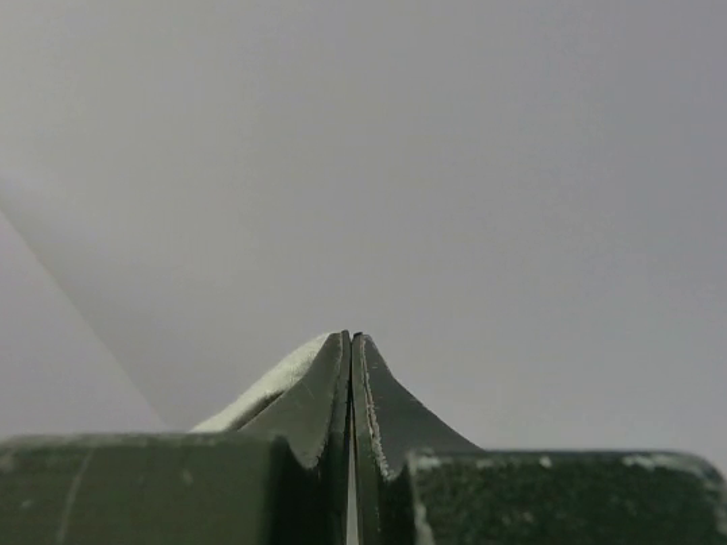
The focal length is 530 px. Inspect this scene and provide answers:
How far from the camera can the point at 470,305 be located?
54.6cm

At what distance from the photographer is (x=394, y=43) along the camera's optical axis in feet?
1.427

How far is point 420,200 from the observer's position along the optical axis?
504 mm

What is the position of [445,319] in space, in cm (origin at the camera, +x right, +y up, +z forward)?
(8.7, -5.0, 56.8)

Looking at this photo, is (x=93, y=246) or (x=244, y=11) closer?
(x=244, y=11)

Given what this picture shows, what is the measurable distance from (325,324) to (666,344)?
0.359 meters

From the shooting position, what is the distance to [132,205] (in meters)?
0.662

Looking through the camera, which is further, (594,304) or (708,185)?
(594,304)

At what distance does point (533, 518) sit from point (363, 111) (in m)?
0.474

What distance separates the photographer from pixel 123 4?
1.677ft

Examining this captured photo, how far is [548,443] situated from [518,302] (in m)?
0.195

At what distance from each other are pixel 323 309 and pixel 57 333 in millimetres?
484

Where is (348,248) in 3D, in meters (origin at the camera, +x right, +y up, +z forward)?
(-0.016, 0.025, 0.566)

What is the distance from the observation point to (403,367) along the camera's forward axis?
2.065ft

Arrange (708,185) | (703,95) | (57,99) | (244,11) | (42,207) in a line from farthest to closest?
(42,207)
(57,99)
(244,11)
(708,185)
(703,95)

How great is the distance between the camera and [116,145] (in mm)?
616

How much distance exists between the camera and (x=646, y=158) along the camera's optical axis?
412mm

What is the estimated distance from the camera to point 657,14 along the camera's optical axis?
36.2 centimetres

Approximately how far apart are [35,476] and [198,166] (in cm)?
59.1

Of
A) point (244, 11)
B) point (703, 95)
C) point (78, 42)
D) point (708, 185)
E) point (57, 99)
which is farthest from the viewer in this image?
point (57, 99)

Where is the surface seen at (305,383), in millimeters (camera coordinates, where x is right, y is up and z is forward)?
(-12, -22, 105)

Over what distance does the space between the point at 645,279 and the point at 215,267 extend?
476mm

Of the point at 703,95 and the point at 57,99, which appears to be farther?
the point at 57,99
